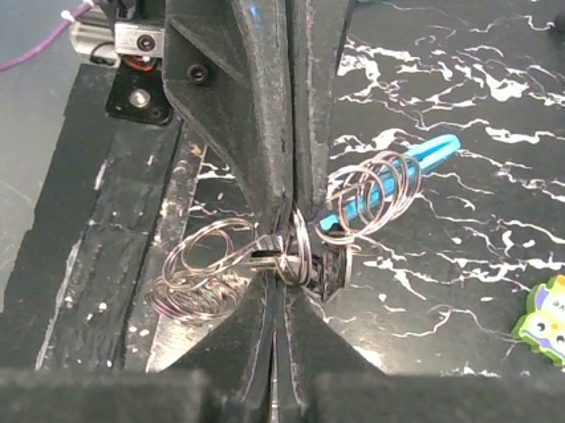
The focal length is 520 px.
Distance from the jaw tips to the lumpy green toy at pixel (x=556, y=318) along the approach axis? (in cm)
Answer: 14.3 cm
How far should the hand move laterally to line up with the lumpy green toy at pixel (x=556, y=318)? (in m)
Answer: Right: 0.242 m
